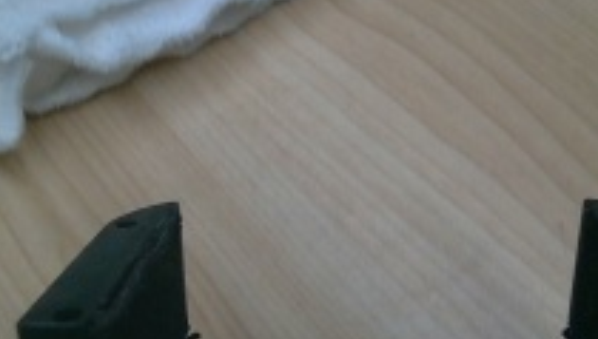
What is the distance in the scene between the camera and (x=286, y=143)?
0.173 metres

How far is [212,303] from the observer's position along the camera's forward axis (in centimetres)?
14.8

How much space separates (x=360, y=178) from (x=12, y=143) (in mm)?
89

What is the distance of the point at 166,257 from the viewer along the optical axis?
0.090 meters

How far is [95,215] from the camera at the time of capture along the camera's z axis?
0.512 ft

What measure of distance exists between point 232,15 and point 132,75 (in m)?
0.034

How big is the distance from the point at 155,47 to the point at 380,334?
0.095 metres

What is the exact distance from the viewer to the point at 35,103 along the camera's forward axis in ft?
0.542

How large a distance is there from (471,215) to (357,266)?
3.7 centimetres

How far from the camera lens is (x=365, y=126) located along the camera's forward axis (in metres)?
0.179

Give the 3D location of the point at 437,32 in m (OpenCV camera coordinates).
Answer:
(0.045, -0.044, 0.202)

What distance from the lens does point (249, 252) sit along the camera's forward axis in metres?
0.156

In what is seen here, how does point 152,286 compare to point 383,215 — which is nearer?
point 152,286

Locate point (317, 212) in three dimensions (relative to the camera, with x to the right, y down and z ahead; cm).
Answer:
(0.5, 1.1, 16.4)

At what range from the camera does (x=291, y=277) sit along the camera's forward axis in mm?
154

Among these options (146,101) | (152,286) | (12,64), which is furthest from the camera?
(146,101)

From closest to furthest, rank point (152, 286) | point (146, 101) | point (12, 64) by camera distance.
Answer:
point (152, 286) → point (12, 64) → point (146, 101)

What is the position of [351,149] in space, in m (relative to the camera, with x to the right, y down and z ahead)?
(0.015, -0.005, 0.175)

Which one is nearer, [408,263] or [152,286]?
[152,286]

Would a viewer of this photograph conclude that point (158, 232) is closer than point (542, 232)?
Yes

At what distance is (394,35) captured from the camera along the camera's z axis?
199mm

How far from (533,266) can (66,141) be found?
0.423 ft

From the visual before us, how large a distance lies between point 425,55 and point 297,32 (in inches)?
1.62
